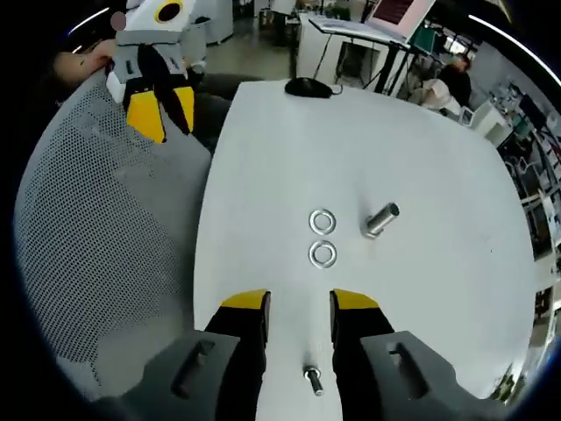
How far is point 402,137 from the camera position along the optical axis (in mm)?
355

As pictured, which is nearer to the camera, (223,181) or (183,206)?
(183,206)

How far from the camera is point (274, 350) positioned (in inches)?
6.97

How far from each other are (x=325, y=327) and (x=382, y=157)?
0.996 feet

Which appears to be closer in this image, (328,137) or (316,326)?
(316,326)

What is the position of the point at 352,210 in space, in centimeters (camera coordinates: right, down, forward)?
(8.7, 0.1, 26.3)

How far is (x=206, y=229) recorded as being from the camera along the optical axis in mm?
237

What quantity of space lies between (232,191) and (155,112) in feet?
0.563

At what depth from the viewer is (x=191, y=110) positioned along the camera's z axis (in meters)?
0.136

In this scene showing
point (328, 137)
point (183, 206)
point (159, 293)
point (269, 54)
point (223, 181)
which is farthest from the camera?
point (269, 54)

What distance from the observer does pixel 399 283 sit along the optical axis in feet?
0.718

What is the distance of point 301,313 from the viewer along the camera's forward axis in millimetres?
200

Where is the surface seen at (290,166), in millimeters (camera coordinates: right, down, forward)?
(-5, -68, 289)

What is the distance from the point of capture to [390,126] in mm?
366

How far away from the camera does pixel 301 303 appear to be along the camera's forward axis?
0.672ft

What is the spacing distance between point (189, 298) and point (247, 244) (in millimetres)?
120

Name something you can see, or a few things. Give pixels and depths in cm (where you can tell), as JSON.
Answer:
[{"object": "white table", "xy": [421, 140], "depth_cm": 36.2}, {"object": "small loose screw", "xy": [312, 380]}, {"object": "steel threaded stud", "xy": [381, 220], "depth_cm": 20.5}, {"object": "grey mesh chair", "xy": [96, 263]}, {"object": "black mouse", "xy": [308, 85], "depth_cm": 36.7}]

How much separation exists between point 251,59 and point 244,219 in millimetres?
3099
